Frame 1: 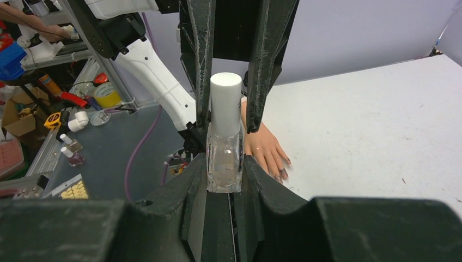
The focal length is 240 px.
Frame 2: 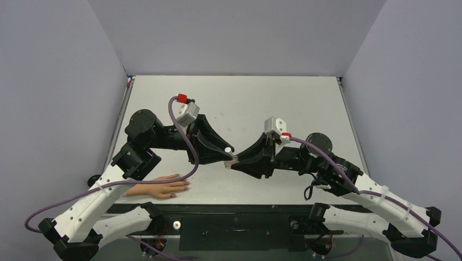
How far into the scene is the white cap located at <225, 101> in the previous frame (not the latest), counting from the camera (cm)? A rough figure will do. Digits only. 11
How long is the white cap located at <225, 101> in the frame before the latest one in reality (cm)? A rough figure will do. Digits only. 3
